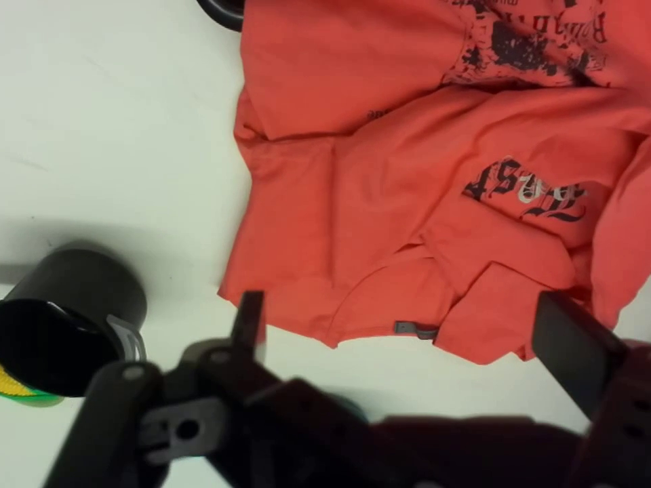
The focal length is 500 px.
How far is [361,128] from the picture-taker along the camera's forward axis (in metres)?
0.372

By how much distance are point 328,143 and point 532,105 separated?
14.6 cm

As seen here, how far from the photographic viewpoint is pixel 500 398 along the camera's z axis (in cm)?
57.3

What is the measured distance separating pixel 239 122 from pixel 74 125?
13.1 centimetres

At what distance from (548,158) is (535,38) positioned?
0.096 metres

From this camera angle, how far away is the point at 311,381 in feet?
1.802

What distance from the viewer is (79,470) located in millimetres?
80

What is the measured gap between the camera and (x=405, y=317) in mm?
485

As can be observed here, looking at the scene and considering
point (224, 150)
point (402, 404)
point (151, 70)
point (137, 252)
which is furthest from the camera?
point (402, 404)

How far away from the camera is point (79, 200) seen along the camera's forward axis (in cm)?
41.8

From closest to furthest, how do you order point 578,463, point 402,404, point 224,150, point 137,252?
point 578,463, point 224,150, point 137,252, point 402,404

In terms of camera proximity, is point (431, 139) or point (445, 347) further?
point (445, 347)

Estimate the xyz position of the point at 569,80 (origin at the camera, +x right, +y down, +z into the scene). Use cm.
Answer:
(17.0, -11.5, 35.9)

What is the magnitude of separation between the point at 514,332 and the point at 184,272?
1.031 feet

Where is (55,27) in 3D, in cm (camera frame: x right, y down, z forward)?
(-19.0, -15.3, 34.2)

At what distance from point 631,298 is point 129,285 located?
1.461ft

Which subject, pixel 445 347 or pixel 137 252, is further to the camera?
pixel 445 347

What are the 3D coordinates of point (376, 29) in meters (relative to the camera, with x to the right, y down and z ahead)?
(0.033, -0.142, 0.332)

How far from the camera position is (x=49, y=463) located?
633 millimetres

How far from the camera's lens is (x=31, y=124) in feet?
1.249

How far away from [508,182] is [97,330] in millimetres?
378

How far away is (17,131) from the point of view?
383mm

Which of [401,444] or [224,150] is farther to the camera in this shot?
[224,150]
